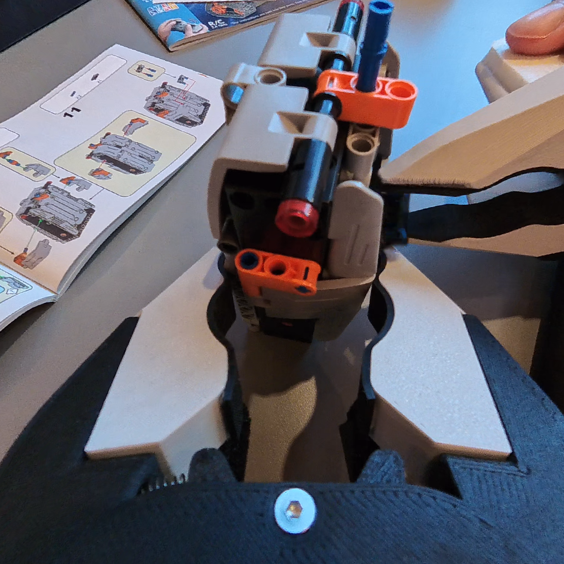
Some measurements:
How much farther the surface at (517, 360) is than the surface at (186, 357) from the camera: 7.5 cm.
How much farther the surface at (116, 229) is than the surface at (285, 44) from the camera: 11.0 cm.
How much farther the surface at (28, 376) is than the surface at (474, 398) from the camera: 9.7 cm.
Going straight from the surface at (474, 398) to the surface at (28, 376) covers 18.2 cm.
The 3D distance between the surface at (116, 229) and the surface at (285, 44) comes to 14.6 cm.
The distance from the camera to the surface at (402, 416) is 6.6 cm.
